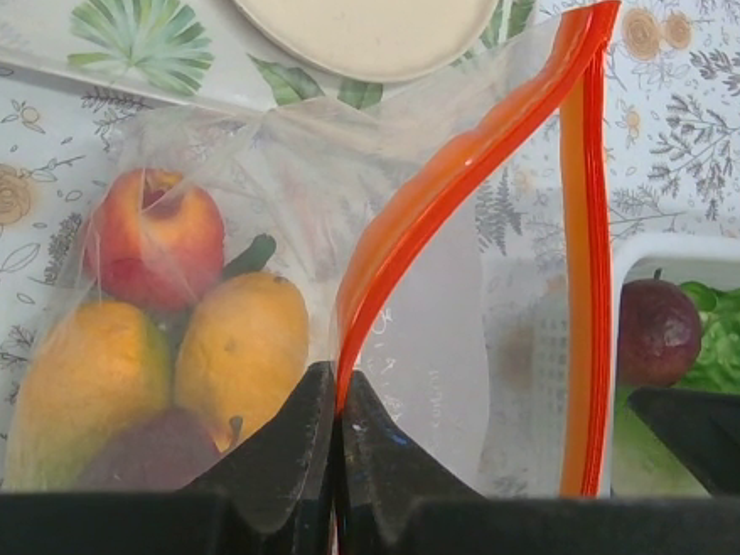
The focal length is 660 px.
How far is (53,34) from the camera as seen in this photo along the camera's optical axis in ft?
1.061

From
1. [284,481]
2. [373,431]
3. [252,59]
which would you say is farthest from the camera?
[252,59]

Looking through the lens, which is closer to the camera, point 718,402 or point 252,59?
point 718,402

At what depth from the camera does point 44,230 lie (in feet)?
1.067

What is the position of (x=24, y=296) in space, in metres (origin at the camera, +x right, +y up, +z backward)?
(-0.172, -0.009, -0.320)

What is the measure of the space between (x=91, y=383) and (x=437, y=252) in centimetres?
23.5

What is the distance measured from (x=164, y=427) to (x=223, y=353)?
0.038 meters

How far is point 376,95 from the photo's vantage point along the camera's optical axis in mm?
403

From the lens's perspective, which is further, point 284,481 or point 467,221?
point 467,221

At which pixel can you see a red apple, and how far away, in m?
(150, 238), 0.276 m

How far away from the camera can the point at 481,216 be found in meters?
0.443

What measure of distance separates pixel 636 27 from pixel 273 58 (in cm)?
29.5

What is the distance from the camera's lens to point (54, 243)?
0.327 meters

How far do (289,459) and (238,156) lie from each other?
0.944ft

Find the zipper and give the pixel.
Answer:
[400,221]

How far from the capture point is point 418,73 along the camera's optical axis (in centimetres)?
40.5

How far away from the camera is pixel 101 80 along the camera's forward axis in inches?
13.17

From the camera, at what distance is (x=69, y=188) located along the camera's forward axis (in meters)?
0.331

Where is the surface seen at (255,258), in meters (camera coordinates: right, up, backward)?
(-0.054, 0.008, -0.307)
